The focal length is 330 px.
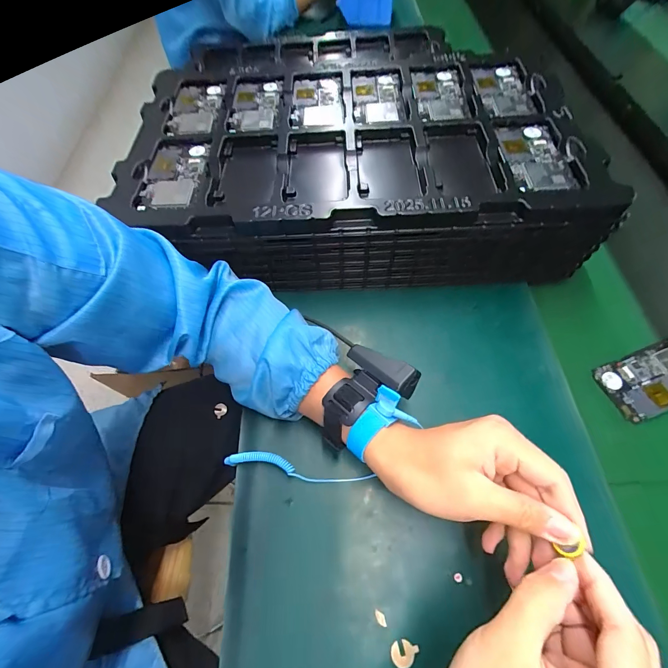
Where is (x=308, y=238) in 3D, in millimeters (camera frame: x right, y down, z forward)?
(-28, -105, 361)

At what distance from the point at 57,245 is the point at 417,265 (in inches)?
13.51

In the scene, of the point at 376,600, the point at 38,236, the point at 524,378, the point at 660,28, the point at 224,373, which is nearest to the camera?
the point at 38,236

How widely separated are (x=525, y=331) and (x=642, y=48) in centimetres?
129.5

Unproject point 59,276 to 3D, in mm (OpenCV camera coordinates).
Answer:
(-192, -40, 229)

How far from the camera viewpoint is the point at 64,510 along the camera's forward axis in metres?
0.258

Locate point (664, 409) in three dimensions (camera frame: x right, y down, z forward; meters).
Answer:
(0.358, 0.081, 0.356)

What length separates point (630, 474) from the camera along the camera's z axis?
12.91 inches

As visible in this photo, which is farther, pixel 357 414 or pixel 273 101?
pixel 273 101

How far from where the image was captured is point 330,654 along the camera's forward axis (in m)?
0.263

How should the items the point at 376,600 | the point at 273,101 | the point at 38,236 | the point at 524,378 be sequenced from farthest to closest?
the point at 273,101
the point at 524,378
the point at 376,600
the point at 38,236

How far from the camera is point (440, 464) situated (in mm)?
238

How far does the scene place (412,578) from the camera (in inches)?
11.20

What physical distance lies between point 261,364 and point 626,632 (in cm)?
28.5

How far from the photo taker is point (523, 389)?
0.390 meters

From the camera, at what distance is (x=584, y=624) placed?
0.201m

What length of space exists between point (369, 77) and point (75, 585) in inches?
26.39

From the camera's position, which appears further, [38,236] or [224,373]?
[224,373]

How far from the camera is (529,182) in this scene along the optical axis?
364 mm

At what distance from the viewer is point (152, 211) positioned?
0.359 metres

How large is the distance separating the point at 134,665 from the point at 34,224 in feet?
1.574

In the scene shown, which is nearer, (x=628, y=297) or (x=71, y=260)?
(x=71, y=260)

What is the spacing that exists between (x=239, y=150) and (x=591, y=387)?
0.511 m
